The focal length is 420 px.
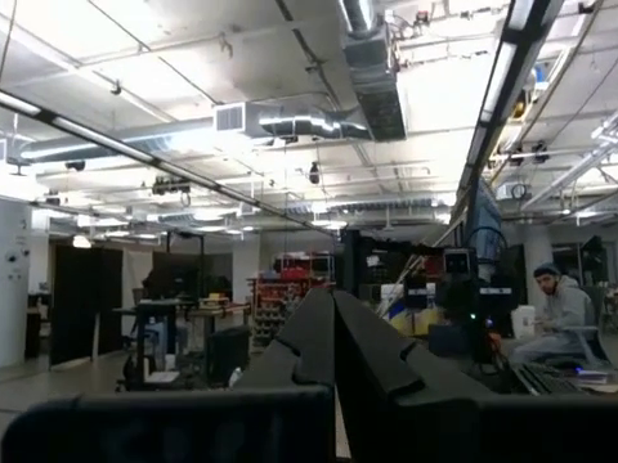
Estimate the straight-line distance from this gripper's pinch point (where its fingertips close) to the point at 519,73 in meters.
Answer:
2.24

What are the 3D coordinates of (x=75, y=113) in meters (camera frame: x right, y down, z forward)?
(-1.998, -1.006, 3.493)

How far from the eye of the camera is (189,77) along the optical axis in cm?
311.3

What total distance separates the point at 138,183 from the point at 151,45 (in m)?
1.87

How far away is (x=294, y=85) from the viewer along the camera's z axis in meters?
3.22

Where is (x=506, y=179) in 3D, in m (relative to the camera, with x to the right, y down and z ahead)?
(2.047, -0.540, 4.368)

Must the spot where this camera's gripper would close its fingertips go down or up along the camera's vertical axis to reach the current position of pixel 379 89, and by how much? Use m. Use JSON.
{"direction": "up", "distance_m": 0.931}

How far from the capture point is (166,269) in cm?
416.1

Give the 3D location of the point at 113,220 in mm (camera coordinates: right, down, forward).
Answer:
(-2125, -119, 4466)

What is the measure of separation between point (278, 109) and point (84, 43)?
1.40 meters

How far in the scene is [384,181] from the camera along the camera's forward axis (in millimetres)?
4525

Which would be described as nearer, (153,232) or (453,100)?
(453,100)

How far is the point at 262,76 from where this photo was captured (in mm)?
3115

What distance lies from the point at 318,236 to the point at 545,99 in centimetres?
240.5

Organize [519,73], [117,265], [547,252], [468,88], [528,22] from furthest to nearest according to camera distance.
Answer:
1. [547,252]
2. [117,265]
3. [468,88]
4. [519,73]
5. [528,22]

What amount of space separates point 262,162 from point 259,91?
110.0 centimetres

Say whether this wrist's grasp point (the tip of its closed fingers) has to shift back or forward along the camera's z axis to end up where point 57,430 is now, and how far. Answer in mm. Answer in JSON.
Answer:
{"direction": "back", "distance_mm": 76}

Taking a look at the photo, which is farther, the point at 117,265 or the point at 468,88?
the point at 117,265

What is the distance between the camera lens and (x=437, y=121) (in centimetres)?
353.6

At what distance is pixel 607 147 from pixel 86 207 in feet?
16.77

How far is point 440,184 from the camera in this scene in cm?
468.5

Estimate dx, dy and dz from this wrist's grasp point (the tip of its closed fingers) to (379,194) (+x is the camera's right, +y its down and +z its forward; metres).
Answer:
(0.771, -0.429, 4.578)

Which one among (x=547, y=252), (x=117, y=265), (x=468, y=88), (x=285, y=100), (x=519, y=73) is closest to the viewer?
(x=519, y=73)

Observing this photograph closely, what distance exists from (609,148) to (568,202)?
2.338 feet

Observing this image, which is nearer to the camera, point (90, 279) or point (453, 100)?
point (453, 100)

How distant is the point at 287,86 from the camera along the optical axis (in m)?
3.24

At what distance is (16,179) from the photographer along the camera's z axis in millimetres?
4015
